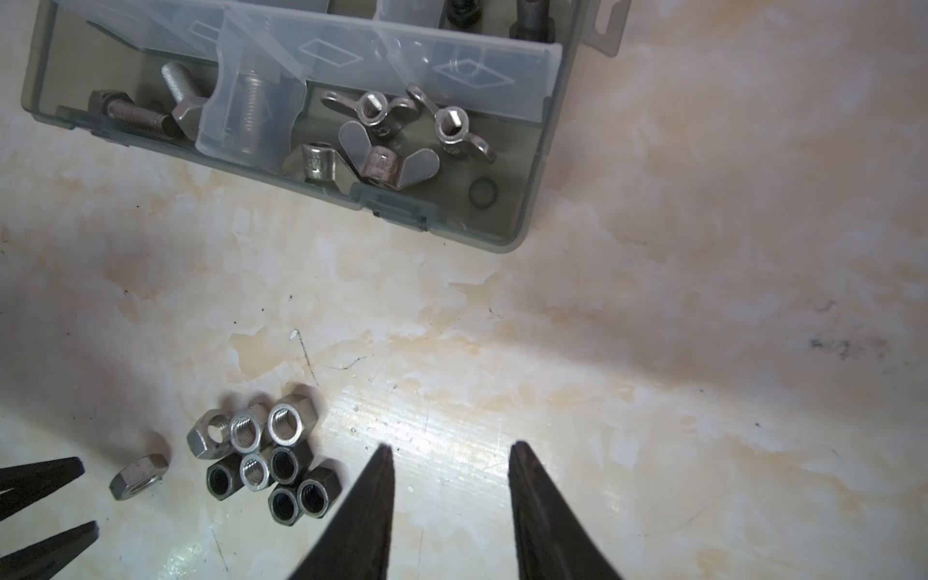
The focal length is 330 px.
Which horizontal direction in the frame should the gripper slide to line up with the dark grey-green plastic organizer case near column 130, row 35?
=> left
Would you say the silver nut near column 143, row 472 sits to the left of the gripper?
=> Yes.
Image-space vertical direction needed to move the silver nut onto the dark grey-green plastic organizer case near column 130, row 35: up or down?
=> up
